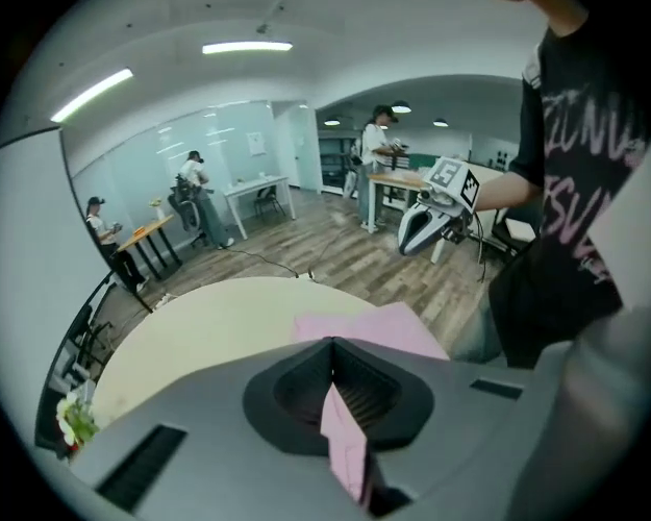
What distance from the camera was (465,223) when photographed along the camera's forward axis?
0.753 ft

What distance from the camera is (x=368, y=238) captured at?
1.954 meters

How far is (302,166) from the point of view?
12.673ft

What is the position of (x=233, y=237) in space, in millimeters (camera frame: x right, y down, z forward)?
(-1584, -405, 2482)

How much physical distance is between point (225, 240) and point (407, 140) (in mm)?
5104

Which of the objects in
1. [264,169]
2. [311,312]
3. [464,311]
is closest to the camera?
[311,312]

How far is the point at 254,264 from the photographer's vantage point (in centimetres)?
178.8

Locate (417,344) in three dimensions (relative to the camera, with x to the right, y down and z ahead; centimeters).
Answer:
(15.8, 14.5, 22.8)

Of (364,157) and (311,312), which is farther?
(364,157)

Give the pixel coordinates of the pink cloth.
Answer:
(346, 445)

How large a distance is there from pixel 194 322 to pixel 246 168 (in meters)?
3.383

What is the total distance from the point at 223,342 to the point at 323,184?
4.506 metres

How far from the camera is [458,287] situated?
3.782 feet

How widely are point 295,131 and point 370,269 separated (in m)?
4.082

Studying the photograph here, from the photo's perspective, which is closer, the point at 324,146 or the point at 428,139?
the point at 428,139

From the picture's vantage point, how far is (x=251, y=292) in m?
0.395

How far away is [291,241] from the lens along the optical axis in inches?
82.98

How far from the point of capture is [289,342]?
274mm
